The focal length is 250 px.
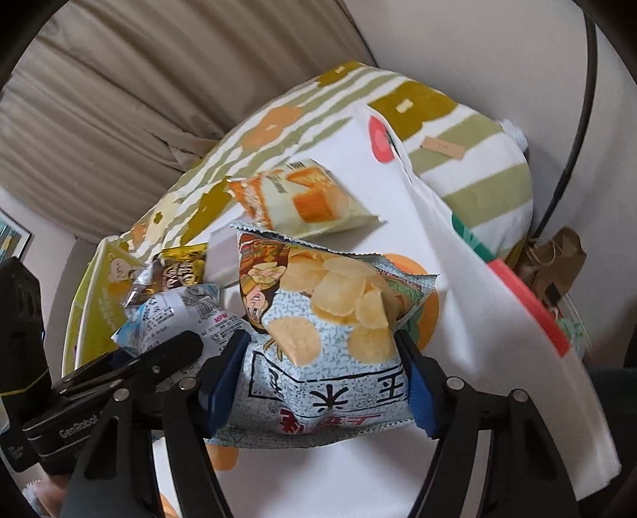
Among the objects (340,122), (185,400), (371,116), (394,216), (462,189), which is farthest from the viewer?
(340,122)

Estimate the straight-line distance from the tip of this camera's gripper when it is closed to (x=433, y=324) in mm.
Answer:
71

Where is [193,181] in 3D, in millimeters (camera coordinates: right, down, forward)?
(-574, -409, 963)

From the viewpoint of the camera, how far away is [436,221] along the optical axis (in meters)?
0.12

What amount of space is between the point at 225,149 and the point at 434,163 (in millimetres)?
859

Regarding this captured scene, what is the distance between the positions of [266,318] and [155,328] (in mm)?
103

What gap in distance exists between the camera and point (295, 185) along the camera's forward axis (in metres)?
0.18

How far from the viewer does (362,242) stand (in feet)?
0.62

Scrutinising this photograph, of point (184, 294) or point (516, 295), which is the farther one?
point (184, 294)

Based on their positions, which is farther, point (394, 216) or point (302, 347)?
point (394, 216)

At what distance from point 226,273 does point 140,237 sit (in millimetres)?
1175

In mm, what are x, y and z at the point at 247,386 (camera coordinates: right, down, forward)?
(-28, 45, 86)

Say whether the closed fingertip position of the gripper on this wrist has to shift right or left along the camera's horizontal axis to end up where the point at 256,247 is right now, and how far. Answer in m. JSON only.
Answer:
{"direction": "left", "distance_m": 0.029}

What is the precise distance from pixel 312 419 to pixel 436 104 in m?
0.62

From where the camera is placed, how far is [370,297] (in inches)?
3.21

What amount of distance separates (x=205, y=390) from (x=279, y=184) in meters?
0.16

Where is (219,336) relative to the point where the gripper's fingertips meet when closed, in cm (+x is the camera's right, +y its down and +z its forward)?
(-6.2, 0.3, 0.7)

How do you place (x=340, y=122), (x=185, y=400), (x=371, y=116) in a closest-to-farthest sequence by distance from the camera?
(x=185, y=400) < (x=371, y=116) < (x=340, y=122)

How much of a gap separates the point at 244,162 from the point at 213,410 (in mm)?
854

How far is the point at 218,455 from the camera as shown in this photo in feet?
0.53

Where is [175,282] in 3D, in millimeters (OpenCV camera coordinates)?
(-143, 11, 215)

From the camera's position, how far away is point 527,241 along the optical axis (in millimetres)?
417

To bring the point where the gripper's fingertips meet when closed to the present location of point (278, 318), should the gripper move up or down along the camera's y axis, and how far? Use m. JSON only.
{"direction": "up", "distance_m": 0.020}

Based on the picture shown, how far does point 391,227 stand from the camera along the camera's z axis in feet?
0.60

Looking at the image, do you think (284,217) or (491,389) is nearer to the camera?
(491,389)

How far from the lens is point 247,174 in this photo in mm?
716

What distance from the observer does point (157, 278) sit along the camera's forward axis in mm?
214
